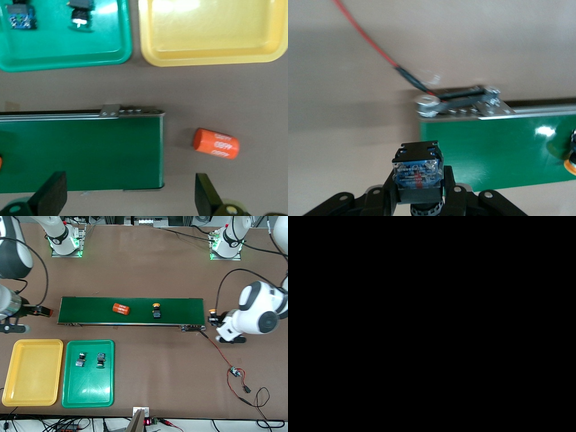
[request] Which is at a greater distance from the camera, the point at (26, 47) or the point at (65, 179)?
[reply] the point at (26, 47)
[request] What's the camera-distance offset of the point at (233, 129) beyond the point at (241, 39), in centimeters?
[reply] 6.1 cm
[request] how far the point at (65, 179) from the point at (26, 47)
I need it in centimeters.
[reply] 34.5 cm
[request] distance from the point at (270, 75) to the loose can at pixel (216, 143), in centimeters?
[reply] 17.3 cm
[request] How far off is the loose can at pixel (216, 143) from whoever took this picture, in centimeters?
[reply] 43.7 cm
